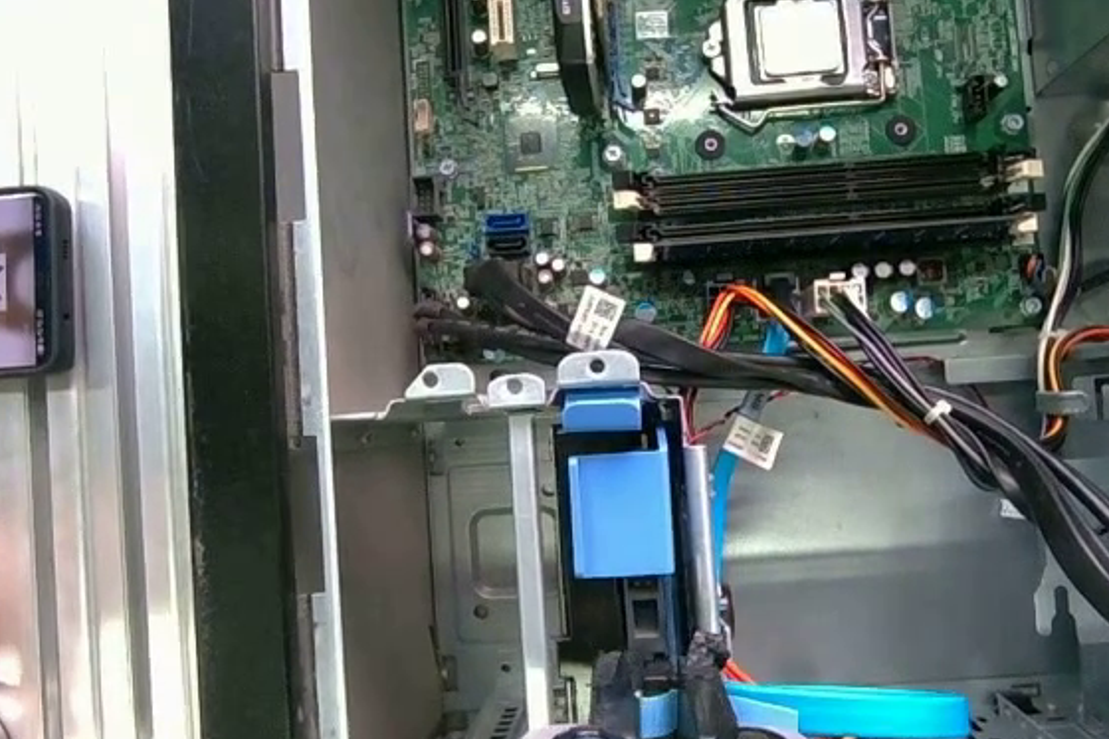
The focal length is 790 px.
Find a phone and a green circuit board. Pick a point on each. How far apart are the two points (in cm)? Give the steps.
Phone: pixel (24, 331), depth ≈ 32.4 cm
Green circuit board: pixel (509, 149), depth ≈ 31.2 cm
Difference across the image ≈ 21.7 cm
Depth difference = 32.4 - 31.2 = 1.2 cm
Distance = √(difference across the image² + depth difference²) = √(21.7² + 1.2²) = 21.7 cm
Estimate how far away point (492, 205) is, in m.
0.311
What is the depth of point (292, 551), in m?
0.155
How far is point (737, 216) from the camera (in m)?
0.303
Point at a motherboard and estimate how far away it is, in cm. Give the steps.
Pixel: (680, 96)
Edges: (408, 116), (1028, 116)
Span in the image = 1028 - 408 = 620 px
Real span ≈ 24.5 cm
Depth = focal length · real span / span in the image = 790 · 24.5 / 620 = 31.2 cm
